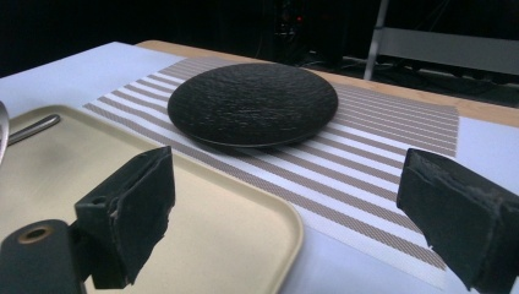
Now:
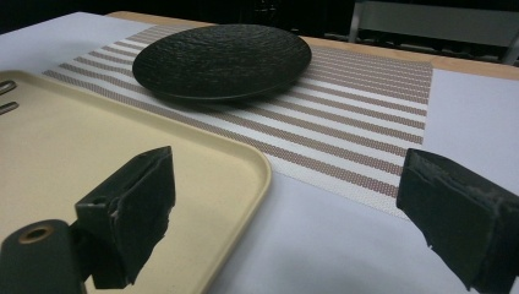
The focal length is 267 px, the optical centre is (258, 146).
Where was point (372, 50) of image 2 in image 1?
[396, 91]
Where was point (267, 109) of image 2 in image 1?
[295, 155]
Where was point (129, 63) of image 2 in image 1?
[162, 99]
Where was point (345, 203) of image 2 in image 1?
[375, 265]
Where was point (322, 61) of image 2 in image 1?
[347, 104]
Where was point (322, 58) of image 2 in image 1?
[347, 100]
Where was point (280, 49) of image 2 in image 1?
[307, 92]
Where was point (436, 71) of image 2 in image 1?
[462, 119]
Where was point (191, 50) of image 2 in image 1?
[221, 89]
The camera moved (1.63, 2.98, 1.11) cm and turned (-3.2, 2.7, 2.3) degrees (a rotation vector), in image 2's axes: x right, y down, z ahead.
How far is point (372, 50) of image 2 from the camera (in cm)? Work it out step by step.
Same point in image 1: (396, 91)
Lens distortion: small
Corrected for the turn = (396, 91) rotated by (3.2, -2.7, -2.3) degrees = (380, 71)
Shift in y = 71 - 50 = 21 px
Pixels from centre = 71 - 146 = -75 px
Depth = (focal length × move down - pixels from centre × move ahead) / shift = (267 × 2.98 - (-75) × 1.11) / 21 = (795.66 - (-83.25)) / 21 = 878.91 / 21 = 41.9 cm
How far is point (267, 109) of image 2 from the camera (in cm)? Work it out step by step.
Same point in image 1: (295, 155)
Lens distortion: small
Corrected for the turn = (295, 155) rotated by (3.2, -2.7, -2.3) degrees = (282, 139)
Shift in y = 139 - 109 = 30 px
Pixels from centre = 139 - 146 = -7 px
Depth = (focal length × move down - pixels from centre × move ahead) / shift = (267 × 2.98 - (-7) × 1.11) / 30 = (795.66 - (-7.77)) / 30 = 803.43 / 30 = 26.8 cm
